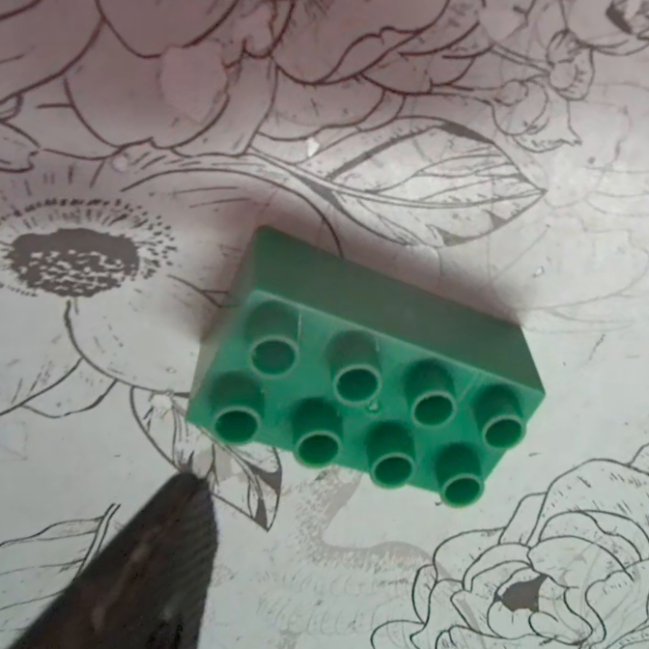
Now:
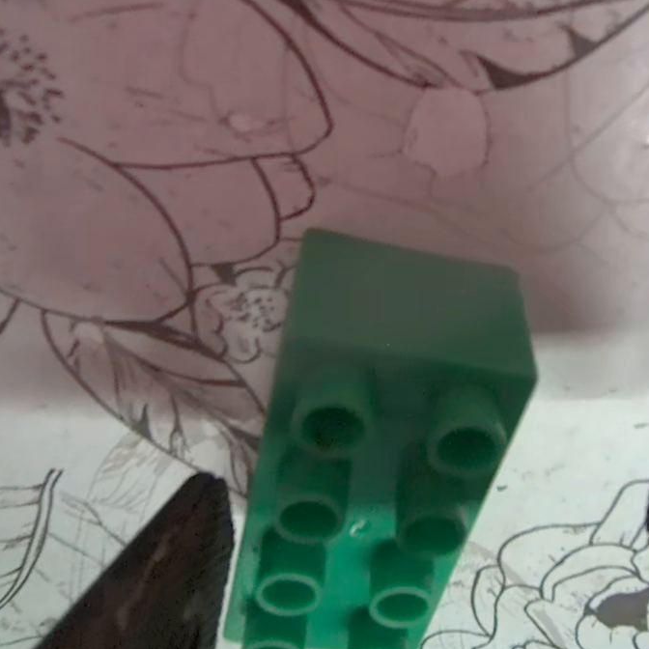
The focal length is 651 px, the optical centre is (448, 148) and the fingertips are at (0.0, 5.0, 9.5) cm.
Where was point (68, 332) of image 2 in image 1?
[147, 402]
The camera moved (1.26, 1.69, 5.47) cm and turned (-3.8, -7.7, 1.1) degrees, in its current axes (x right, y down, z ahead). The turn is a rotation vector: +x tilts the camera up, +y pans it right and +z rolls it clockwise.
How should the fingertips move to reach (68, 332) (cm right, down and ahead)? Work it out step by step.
Match in image 1: (147, 402)
Lens distortion: small
Without the rotation = (147, 402) rotated by (3.8, 7.7, -1.1) degrees = (257, 347)
Disparity in x = 257 - 68 = 189 px
Pixels from centre = 257 - 448 = -191 px
Depth = (focal length * move right - pixels from centre * move ahead) / disparity = (651 * 1.26 - (-191) * 5.47) / 189 = (820.26 - (-1044.77)) / 189 = 1865.03 / 189 = 9.9 cm
Right of the camera ~ -5.7 cm
Down from the camera ~ 2.6 cm
Offset = (right, down, depth) - fingertips = (-5.7, 2.6, 9.9) - (0.0, 5.0, 9.5) = (-5.7, -2.4, 0.4) cm
Between the fingers? no
